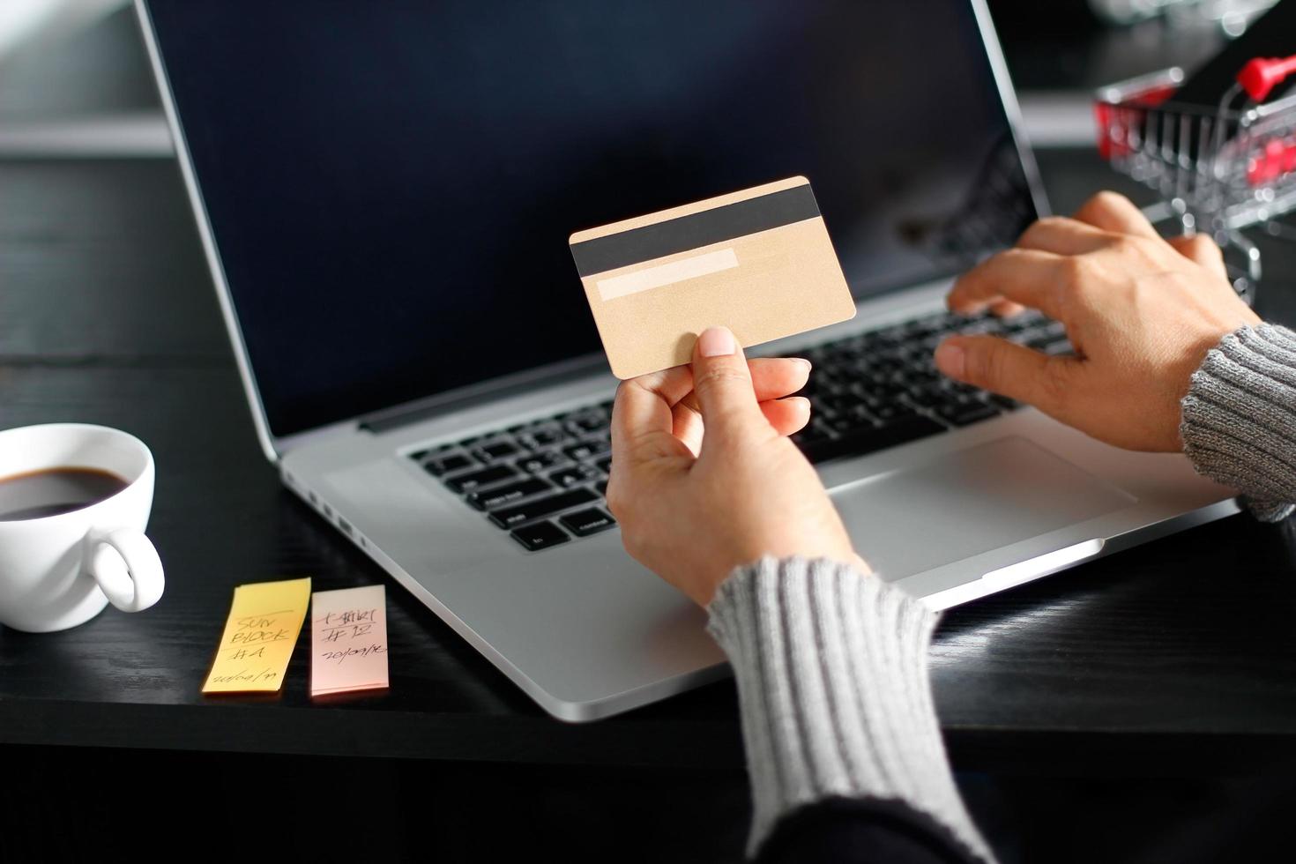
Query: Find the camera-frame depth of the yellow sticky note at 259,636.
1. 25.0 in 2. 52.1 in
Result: 1. 25.0 in
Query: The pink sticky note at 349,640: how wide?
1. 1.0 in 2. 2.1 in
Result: 1. 1.0 in
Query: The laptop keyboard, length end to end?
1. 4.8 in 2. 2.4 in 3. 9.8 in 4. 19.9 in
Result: 3. 9.8 in
